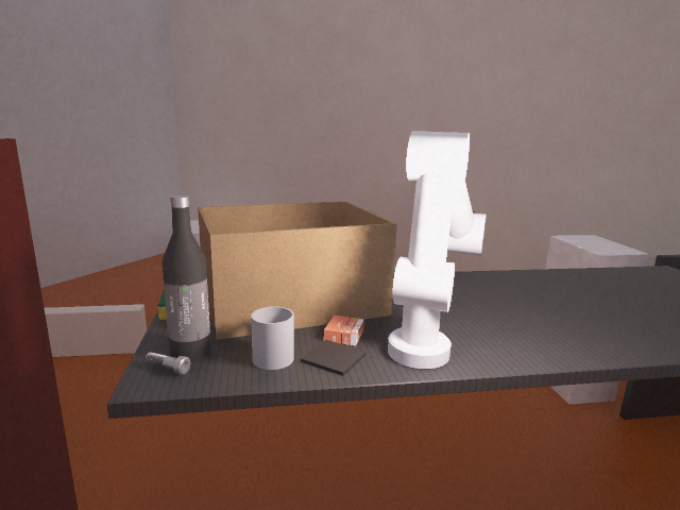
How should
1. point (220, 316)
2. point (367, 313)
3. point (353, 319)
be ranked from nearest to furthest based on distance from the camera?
point (220, 316), point (353, 319), point (367, 313)

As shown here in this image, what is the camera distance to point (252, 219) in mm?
1185

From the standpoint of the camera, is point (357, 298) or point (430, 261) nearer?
point (430, 261)

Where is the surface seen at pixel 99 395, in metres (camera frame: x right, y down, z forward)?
(-1.223, 0.715, 2.313)

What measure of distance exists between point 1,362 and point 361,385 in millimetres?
847

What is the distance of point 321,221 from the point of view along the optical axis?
1256 mm

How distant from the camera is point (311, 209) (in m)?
1.24

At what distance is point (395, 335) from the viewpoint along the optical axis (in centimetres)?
89.3

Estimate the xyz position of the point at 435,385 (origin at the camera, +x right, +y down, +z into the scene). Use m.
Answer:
(0.168, 0.231, 0.806)

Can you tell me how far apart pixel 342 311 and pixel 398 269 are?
0.24 meters

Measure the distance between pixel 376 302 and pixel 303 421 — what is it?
133.4 centimetres

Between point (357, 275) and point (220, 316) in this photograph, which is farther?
point (357, 275)

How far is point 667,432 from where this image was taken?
2.15 meters

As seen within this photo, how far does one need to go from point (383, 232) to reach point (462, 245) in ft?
0.58

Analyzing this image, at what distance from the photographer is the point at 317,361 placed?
84.0 cm

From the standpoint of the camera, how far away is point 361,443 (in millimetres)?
2023

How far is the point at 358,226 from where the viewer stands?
3.199 feet
